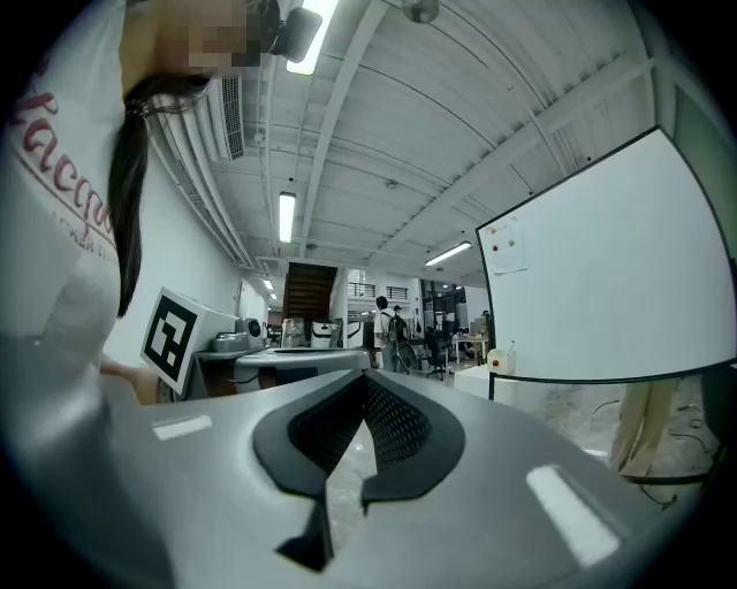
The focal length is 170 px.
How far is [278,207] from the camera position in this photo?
2.193 meters

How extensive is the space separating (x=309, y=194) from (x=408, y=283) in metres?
3.286

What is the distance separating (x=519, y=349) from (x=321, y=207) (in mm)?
2685

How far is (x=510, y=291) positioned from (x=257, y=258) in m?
3.919

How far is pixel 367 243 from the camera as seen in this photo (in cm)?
347.3

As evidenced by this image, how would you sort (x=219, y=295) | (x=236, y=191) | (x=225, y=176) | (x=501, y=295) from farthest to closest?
(x=219, y=295)
(x=236, y=191)
(x=225, y=176)
(x=501, y=295)

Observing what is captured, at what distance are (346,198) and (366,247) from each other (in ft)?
4.940

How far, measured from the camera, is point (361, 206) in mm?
2380

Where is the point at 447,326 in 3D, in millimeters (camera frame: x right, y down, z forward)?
(2139, 952, 4493)

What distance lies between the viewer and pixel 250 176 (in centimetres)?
158.8

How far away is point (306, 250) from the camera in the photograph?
3567mm

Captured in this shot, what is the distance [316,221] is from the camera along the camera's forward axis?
8.795 feet

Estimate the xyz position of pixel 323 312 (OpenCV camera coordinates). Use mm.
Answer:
(-1315, 591, 4816)

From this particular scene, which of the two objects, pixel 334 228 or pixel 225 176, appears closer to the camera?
pixel 225 176

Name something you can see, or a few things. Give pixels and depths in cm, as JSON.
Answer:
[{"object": "thin stick", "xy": [510, 345], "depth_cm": 68.8}]

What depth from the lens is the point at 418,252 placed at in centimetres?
381.1

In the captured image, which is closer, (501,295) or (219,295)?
(501,295)

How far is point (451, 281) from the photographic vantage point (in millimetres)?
4472
